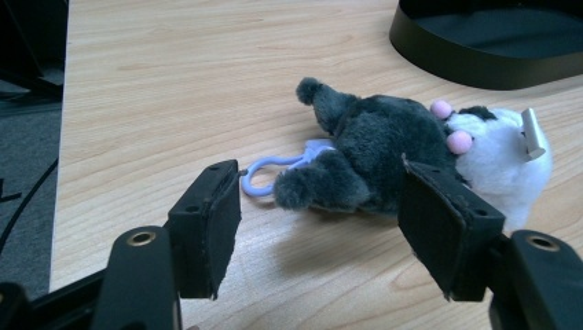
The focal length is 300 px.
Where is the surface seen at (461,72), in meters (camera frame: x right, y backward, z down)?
(0.143, -0.249, -0.078)

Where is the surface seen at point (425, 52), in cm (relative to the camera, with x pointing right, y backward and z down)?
(11.7, -25.9, -9.8)

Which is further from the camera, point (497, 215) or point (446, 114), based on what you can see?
point (446, 114)

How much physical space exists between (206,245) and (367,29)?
0.311 m

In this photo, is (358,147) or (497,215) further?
(358,147)

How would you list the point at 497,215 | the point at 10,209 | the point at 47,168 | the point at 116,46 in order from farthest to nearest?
1. the point at 47,168
2. the point at 10,209
3. the point at 116,46
4. the point at 497,215

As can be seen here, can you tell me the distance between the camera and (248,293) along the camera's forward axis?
130mm

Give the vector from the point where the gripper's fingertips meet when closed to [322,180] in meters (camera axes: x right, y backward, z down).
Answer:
(0.003, -0.013, -0.001)

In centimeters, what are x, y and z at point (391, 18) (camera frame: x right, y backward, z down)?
(11.4, -34.0, -16.8)

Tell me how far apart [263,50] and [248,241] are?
0.188 metres

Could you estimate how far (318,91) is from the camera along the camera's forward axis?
0.581 feet

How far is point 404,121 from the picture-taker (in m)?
0.136

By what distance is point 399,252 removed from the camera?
0.485 feet

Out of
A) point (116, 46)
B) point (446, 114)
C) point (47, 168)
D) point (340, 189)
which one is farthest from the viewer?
point (47, 168)

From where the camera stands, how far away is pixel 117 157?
0.174 metres

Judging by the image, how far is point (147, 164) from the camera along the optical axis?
6.76 inches

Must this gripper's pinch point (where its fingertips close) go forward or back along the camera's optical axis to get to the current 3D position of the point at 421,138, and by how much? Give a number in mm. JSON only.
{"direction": "forward", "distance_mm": 19}

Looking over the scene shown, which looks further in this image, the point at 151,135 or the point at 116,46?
the point at 116,46

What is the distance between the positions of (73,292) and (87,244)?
0.308 ft

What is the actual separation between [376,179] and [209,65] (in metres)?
0.179

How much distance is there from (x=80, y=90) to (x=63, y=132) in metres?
0.045

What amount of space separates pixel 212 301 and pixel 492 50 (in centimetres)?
34.3

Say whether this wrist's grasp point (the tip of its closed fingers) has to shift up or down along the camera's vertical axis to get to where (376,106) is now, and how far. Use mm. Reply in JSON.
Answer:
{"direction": "up", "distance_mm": 36}

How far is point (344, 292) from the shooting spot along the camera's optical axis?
0.437 feet

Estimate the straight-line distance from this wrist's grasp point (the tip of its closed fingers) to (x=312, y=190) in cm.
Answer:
1.1

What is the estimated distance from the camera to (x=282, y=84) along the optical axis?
0.774 ft

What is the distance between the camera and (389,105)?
14.6 centimetres
